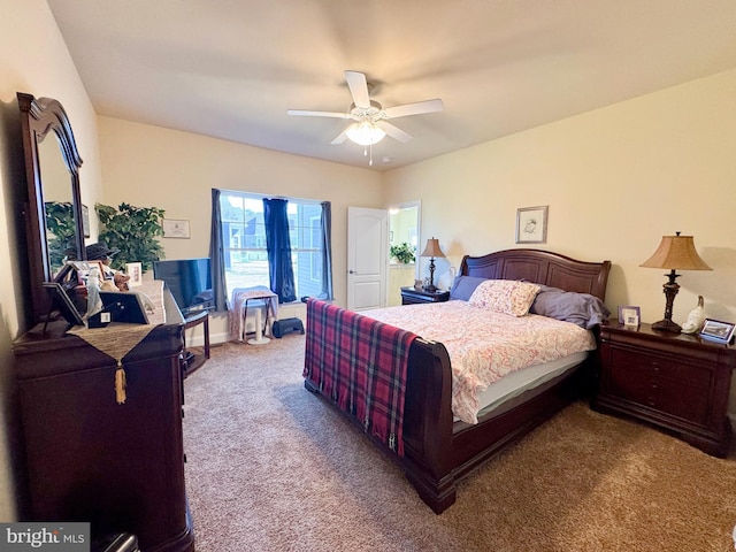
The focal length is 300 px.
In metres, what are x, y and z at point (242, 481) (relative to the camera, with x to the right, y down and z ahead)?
(-0.73, 1.19, 1.76)

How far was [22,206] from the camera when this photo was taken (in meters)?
1.21

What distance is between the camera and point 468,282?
384 centimetres

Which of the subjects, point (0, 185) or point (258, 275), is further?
point (258, 275)

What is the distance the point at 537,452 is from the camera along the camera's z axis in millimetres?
2031

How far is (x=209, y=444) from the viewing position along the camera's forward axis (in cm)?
208

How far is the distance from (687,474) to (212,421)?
3197 millimetres

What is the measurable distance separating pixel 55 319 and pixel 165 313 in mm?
372

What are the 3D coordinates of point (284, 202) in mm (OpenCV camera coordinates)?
(-1248, -1093, 4543)

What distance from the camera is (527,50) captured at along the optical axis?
2057 mm

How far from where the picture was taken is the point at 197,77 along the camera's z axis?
2453 millimetres

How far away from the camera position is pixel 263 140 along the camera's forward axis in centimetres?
395

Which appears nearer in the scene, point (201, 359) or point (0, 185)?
point (0, 185)

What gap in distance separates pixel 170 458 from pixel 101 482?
22 centimetres

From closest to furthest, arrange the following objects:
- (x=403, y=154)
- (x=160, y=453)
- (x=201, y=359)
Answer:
(x=160, y=453) < (x=201, y=359) < (x=403, y=154)

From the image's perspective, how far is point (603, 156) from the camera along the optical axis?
9.57 ft

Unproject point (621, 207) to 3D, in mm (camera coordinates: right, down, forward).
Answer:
(2370, -640, 2836)

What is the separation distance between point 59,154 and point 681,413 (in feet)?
13.9

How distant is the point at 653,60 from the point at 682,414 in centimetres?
254

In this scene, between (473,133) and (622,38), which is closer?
(622,38)

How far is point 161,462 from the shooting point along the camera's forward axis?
3.90 feet

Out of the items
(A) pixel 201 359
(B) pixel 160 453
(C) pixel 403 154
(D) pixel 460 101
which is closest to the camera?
(B) pixel 160 453

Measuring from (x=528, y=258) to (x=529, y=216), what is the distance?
19.0 inches
